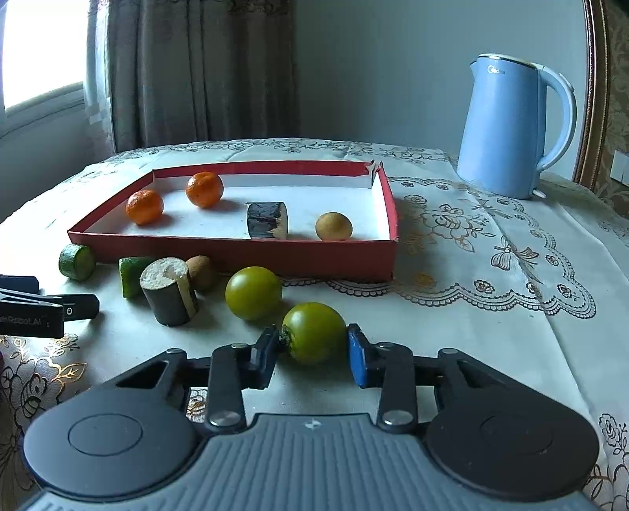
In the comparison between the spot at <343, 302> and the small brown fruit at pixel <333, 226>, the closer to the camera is the spot at <343, 302>.
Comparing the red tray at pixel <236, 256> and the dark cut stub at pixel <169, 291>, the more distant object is the red tray.
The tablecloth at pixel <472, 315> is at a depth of eighteen centimetres.
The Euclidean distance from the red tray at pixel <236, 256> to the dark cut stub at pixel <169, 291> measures six centimetres.
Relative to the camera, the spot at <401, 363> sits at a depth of eight centimetres.
